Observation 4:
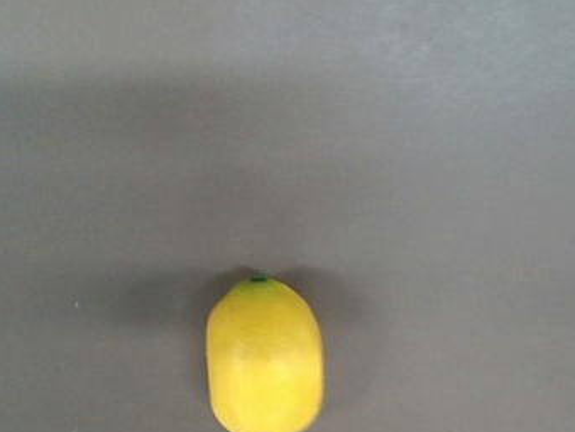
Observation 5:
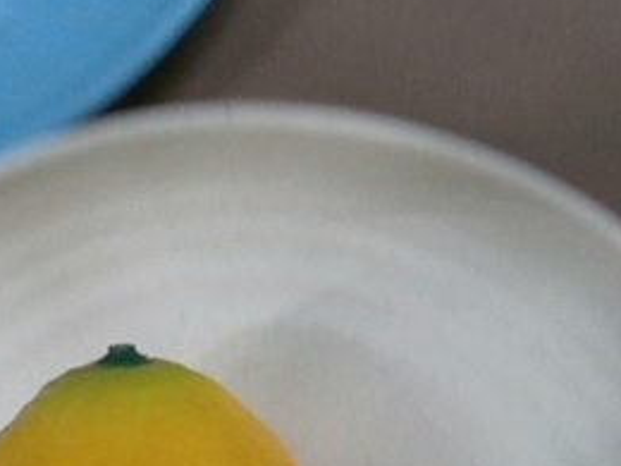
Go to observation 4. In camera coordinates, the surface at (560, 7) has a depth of 32 centimetres.
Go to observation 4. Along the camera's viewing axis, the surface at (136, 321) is 37 centimetres out.
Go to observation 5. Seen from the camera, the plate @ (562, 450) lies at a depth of 18 centimetres.
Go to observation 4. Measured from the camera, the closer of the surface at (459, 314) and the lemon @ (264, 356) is the lemon @ (264, 356).
